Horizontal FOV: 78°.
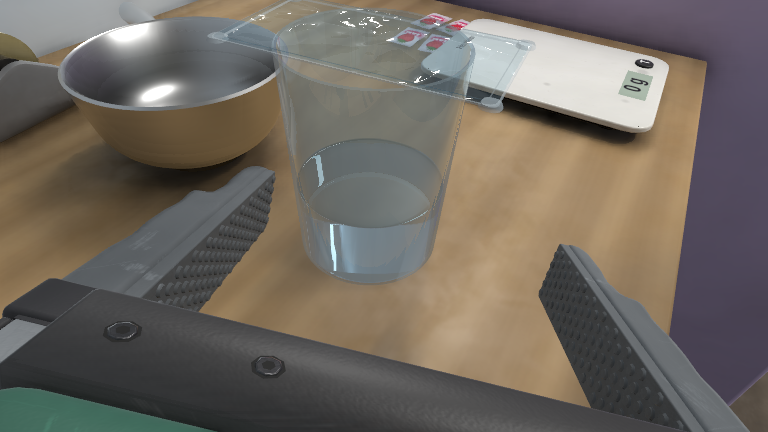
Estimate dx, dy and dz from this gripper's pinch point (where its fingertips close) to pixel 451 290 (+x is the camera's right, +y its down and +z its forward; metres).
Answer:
(0.030, 0.037, 0.098)

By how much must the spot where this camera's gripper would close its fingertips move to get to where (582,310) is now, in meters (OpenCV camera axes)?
(0.052, 0.023, -0.035)

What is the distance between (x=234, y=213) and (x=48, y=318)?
65 millimetres

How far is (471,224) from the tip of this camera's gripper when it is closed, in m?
0.15

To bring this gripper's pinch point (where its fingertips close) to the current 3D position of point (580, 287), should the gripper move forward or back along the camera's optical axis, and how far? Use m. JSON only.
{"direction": "back", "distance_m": 0.029}

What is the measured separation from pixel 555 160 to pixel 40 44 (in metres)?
0.52

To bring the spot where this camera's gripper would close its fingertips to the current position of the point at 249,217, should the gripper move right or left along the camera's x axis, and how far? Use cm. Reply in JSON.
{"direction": "left", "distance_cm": 5.5}

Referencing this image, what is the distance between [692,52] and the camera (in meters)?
0.56

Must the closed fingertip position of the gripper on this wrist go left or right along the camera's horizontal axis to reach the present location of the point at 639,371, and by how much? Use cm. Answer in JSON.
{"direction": "right", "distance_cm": 5.1}

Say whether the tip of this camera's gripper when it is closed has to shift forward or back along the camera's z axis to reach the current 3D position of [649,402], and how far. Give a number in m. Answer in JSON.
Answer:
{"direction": "back", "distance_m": 0.076}

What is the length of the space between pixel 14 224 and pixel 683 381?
0.37 meters

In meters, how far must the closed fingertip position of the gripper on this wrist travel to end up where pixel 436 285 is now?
0.11

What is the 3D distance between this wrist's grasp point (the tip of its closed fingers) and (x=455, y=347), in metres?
0.10

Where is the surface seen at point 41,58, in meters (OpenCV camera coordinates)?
(-0.350, -0.161, 0.487)

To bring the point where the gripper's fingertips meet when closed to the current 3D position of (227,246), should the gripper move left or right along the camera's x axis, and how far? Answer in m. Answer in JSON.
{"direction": "left", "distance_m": 0.057}

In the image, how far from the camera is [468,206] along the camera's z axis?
0.34m

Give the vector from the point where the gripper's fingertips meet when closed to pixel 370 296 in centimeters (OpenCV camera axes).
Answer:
(-1.8, 4.0, 9.2)

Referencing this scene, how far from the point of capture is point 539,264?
0.30m

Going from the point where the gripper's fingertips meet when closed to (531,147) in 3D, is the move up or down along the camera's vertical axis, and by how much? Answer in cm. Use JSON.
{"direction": "up", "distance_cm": 6.5}

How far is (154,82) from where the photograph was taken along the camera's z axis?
1.282 ft
